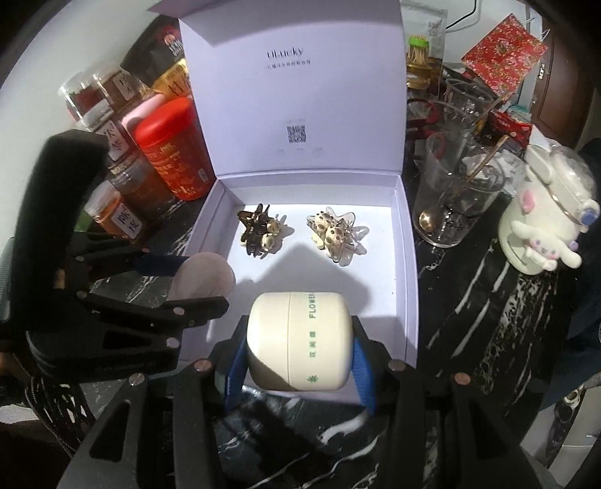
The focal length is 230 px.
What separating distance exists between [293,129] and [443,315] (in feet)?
0.80

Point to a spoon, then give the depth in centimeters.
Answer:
[429, 219], 21.4 centimeters

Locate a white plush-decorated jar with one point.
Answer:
(545, 217)

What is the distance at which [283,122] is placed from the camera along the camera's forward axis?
0.20 metres

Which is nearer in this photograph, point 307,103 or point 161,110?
point 307,103

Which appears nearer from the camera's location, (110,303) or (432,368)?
(110,303)

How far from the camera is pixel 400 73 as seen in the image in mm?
143

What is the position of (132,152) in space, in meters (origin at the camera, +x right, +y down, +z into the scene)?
(-0.250, -0.162, 0.253)

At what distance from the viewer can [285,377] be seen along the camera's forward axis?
3.49 inches

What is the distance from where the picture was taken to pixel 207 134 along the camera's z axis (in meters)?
0.22

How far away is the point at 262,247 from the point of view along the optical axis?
0.25 metres

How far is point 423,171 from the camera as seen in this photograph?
19.1 centimetres

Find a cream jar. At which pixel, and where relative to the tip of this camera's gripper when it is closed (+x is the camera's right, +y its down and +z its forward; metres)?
(301,340), offset (0.000, -0.003, -0.037)

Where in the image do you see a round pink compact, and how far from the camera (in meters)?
(203, 277), 0.161 meters

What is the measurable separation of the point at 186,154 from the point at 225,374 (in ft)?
0.98

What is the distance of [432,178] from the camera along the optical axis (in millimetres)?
173

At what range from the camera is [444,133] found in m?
0.18

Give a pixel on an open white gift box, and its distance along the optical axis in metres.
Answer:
[407, 264], 0.187 metres

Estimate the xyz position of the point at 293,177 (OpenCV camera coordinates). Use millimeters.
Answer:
(-6, -94, 251)

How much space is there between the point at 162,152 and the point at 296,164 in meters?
0.19

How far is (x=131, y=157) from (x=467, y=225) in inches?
17.46

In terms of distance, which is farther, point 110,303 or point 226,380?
point 110,303
